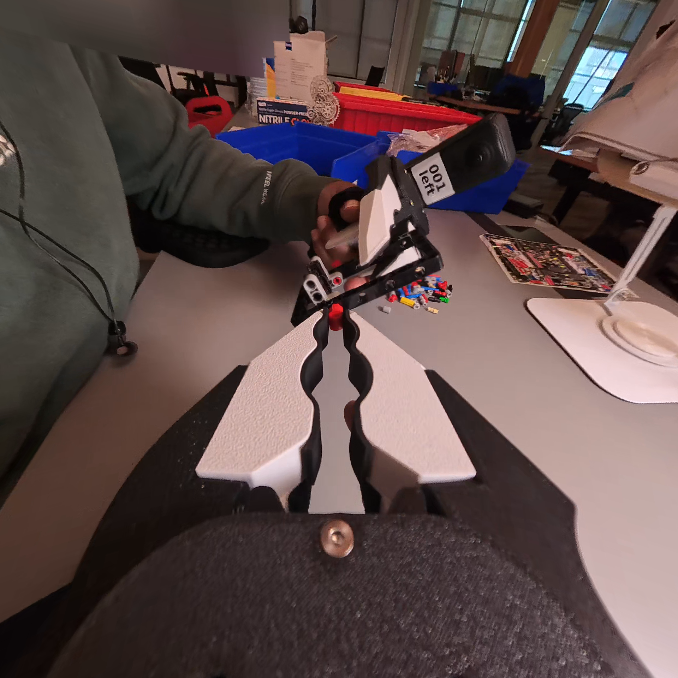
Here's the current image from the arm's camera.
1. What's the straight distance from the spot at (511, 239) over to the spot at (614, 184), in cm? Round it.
approx. 22 cm
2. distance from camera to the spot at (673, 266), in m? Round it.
approx. 1.62 m
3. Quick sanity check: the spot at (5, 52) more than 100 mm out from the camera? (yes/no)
yes
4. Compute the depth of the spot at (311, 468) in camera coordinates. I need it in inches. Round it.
approx. 3 in
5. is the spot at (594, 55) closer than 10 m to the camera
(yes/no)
yes
